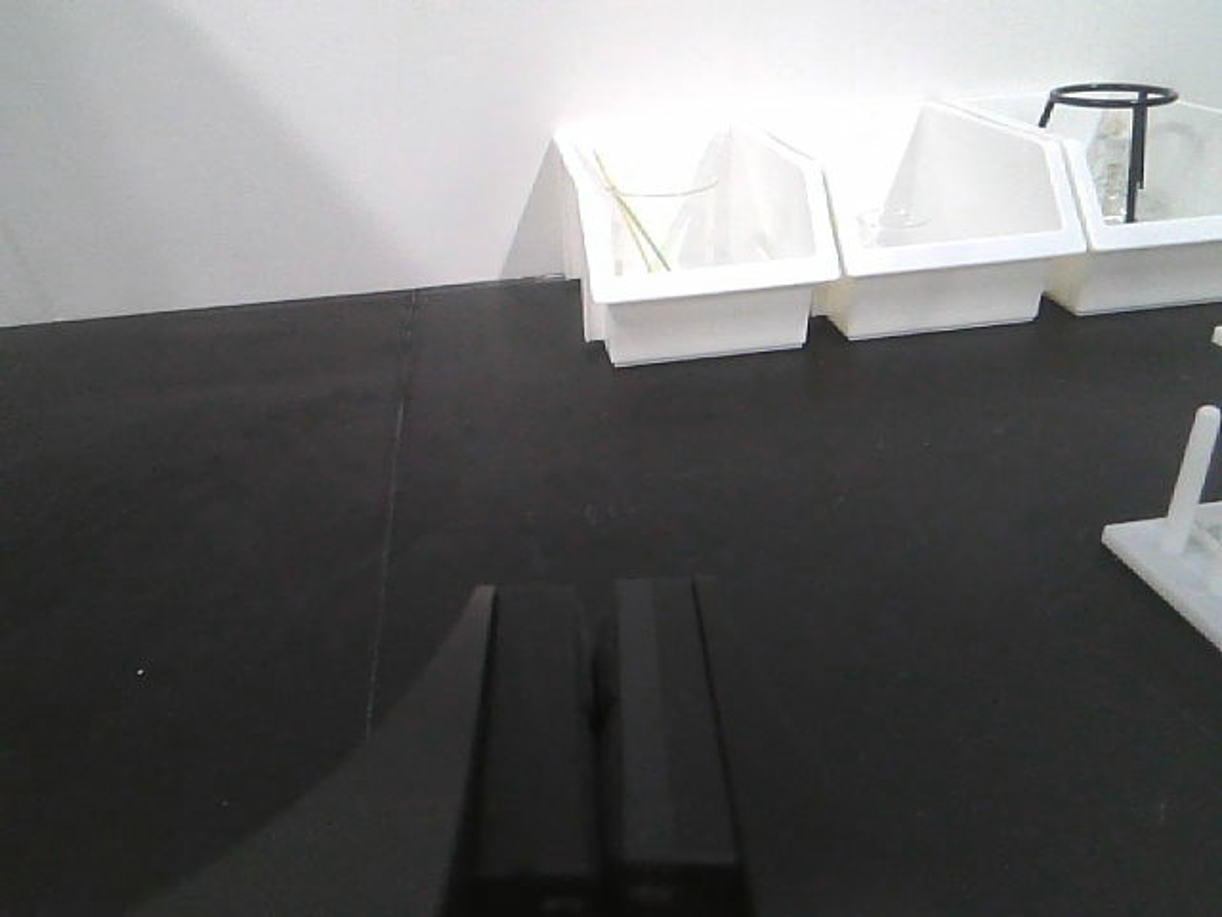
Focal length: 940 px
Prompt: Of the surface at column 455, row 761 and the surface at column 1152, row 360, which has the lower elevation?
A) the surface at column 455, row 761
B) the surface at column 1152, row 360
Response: B) the surface at column 1152, row 360

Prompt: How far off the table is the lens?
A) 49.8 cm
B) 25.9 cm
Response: B) 25.9 cm

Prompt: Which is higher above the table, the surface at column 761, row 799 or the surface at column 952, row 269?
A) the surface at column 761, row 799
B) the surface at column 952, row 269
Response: A) the surface at column 761, row 799

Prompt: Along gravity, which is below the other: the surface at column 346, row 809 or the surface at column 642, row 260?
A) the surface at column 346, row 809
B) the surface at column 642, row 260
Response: B) the surface at column 642, row 260

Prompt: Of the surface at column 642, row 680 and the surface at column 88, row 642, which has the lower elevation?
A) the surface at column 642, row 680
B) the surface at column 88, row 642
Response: B) the surface at column 88, row 642

